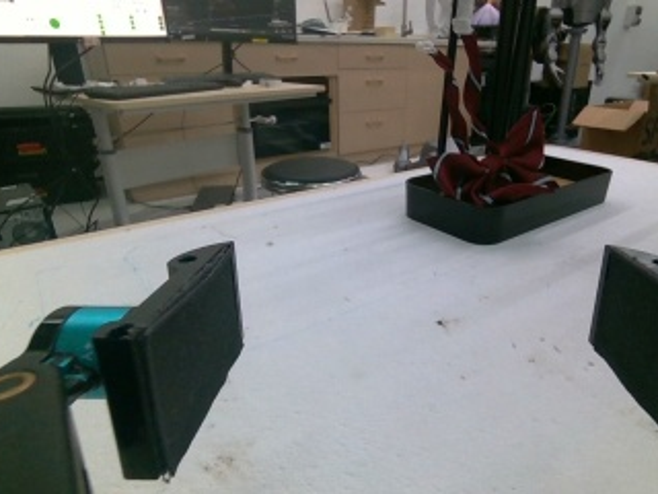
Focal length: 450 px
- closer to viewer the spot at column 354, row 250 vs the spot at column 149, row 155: The spot at column 354, row 250.
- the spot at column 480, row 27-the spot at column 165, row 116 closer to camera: The spot at column 165, row 116.
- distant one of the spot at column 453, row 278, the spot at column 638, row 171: The spot at column 638, row 171.
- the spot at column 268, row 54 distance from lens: 253 cm.
